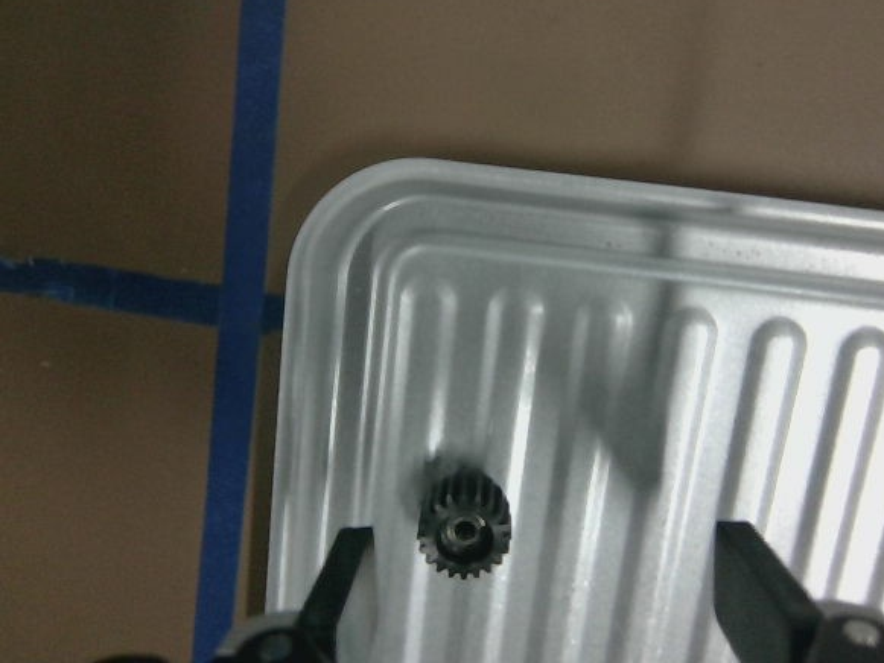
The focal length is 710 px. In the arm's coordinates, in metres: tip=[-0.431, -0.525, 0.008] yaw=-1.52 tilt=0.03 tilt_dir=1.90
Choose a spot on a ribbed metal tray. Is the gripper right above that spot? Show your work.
Ribbed metal tray: pixel (664, 359)
Going straight down, the gripper lands at: (540, 529)
Offset right in the picture ≈ 0.029 m
Offset up in the picture ≈ 0.042 m
Picture right, in the arm's axes = (cos(yaw), sin(yaw)) = (cos(-1.52), sin(-1.52)) = (0.051, -0.999)
Picture up, in the arm's axes = (-sin(yaw), cos(yaw)) = (0.999, 0.051)
Move = offset right × picture right + offset up × picture up = 0.029 × (0.051, -0.999) + 0.042 × (0.999, 0.051) = (0.043, -0.027) m
Target = tip + move = (-0.431, -0.525) + (0.043, -0.027) = (-0.388, -0.552) m
Length of the move = √(0.043² + (-0.027)²) = 0.051 m
Lined up (within 0.02 m)? 0.051 ≥ 0.02, so no
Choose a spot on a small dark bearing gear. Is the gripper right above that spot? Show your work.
Small dark bearing gear: pixel (464, 514)
Going straight down, the gripper lands at: (540, 529)
Offset right in the picture ≈ -0.017 m
Offset up in the picture ≈ 0.008 m
Picture right, in the arm's axes = (cos(yaw), sin(yaw)) = (cos(-1.52), sin(-1.52)) = (0.051, -0.999)
Picture up, in the arm's axes = (-sin(yaw), cos(yaw)) = (0.999, 0.051)
Move = offset right × picture right + offset up × picture up = -0.017 × (0.051, -0.999) + 0.008 × (0.999, 0.051) = (0.007, 0.017) m
Target = tip + move = (-0.431, -0.525) + (0.007, 0.017) = (-0.424, -0.508) m
Length of the move = √(0.007² + 0.017²) = 0.018 m
Lined up (within 0.02 m)? 0.018 < 0.02, so yes
